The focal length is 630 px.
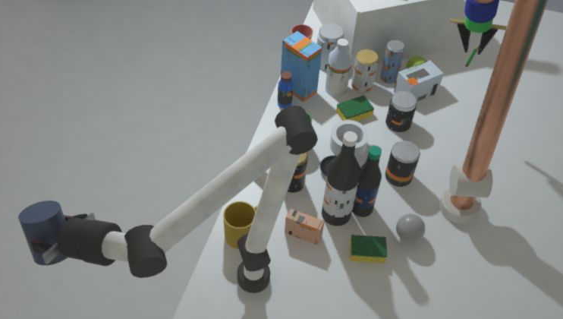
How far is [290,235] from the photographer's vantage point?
1.561 m

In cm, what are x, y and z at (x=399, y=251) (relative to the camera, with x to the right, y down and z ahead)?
(29.1, 22.7, 154.4)

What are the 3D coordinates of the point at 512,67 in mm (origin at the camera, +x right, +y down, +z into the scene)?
(476, -188, 1291)

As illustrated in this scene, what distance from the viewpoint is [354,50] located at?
6.187 feet

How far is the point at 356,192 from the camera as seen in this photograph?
5.064ft

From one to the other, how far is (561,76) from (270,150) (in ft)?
4.242

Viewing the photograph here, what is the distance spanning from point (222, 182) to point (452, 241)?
29.92 inches

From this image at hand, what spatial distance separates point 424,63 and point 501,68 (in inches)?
22.21

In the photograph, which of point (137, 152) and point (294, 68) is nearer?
point (294, 68)

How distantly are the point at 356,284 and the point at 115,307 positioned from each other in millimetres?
1275

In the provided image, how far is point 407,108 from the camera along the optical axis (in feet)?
5.625

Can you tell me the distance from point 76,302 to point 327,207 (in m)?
1.341

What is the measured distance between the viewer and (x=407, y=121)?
1756mm

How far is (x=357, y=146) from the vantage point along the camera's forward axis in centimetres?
168.9

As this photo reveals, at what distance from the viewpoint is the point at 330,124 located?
70.96 inches

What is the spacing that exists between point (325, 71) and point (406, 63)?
0.862 feet

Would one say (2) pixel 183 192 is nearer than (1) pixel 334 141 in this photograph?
No

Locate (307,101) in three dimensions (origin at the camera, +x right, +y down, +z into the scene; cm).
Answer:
(7.8, -17.2, 185.6)

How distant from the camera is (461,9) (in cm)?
216.1

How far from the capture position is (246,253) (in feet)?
4.458
